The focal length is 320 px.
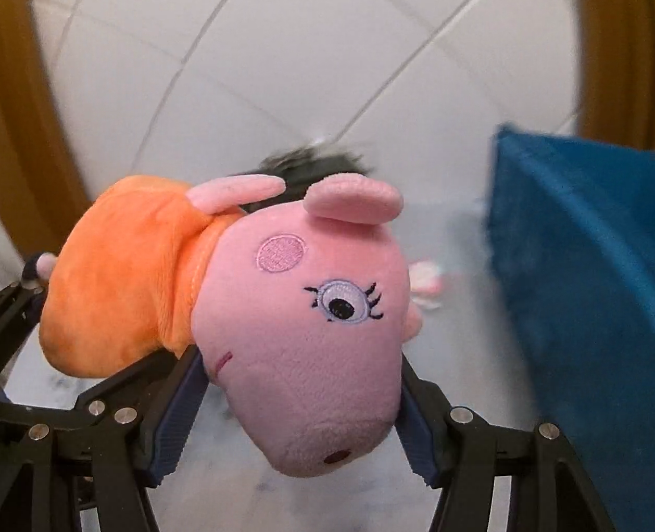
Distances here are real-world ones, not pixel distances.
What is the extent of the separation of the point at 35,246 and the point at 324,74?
94.1 cm

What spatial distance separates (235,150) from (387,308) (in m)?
0.739

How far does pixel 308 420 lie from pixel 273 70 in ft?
2.372

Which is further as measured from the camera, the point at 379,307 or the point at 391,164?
the point at 391,164

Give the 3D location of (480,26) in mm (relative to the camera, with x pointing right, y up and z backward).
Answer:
(369, 538, -520)

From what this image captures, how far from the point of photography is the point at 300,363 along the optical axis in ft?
0.273

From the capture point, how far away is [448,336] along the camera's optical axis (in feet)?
1.599

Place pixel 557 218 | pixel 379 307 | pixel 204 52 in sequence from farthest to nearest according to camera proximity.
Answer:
pixel 204 52
pixel 557 218
pixel 379 307

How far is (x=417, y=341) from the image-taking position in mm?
487

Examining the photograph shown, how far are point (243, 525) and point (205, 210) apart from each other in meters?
0.376

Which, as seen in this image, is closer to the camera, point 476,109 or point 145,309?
point 145,309

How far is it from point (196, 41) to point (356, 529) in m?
0.918

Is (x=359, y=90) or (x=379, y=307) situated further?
(x=359, y=90)

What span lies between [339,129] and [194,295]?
2.253 ft

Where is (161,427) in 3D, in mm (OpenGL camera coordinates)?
(-42, -42, -67)

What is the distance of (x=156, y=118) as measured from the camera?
0.661 metres

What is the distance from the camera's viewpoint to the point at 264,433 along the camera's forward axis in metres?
0.081

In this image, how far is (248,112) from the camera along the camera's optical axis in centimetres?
67.0

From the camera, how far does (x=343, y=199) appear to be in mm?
98

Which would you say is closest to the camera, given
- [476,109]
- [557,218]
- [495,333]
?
[557,218]

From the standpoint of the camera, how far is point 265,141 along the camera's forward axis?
0.720 m

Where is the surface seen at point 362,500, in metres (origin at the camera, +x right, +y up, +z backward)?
(0.050, -0.278, -0.307)

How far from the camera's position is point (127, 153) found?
2.334 feet
